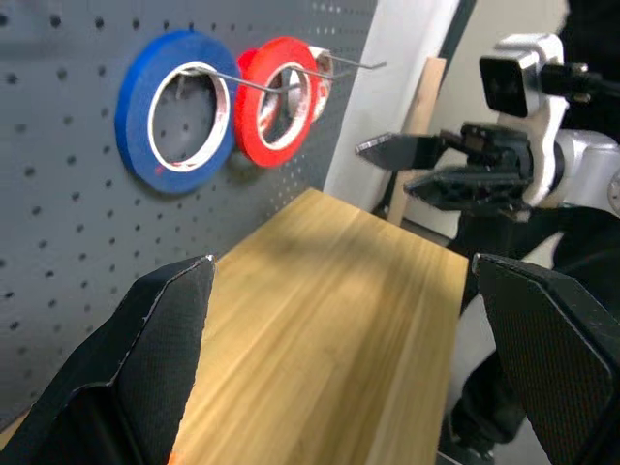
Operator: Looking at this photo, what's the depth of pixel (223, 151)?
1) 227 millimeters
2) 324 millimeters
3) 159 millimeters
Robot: 2) 324 millimeters
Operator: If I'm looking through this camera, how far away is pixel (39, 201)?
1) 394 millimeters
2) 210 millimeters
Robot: 2) 210 millimeters
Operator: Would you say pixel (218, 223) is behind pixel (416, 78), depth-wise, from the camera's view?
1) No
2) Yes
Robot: 1) No
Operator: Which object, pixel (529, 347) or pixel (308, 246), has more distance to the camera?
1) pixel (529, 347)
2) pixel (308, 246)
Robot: 2) pixel (308, 246)
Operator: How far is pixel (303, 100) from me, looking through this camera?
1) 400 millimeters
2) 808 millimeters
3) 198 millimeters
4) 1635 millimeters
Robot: 1) 400 millimeters
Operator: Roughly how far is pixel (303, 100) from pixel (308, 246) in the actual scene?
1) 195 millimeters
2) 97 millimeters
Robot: 1) 195 millimeters
